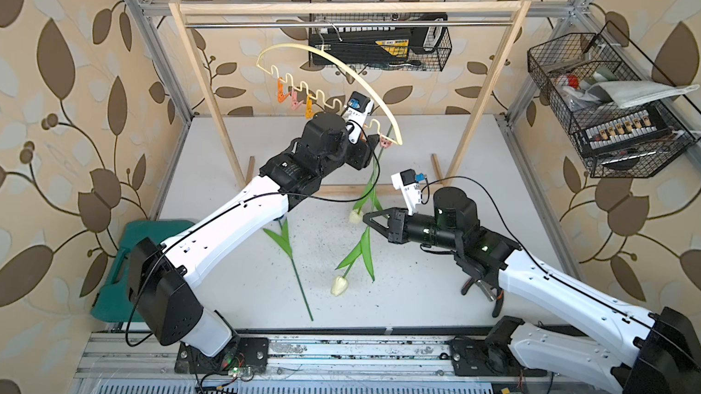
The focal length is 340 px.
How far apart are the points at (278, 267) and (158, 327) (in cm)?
47.6
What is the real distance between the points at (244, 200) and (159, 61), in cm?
77.2
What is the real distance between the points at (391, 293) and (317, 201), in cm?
46.2
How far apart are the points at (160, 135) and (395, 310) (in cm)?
85.8
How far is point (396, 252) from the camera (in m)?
0.909
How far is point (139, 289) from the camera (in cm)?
44.2
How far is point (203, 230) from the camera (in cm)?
46.4
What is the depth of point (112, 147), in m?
0.867
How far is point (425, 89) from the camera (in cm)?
116.9
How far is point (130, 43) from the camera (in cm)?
93.8
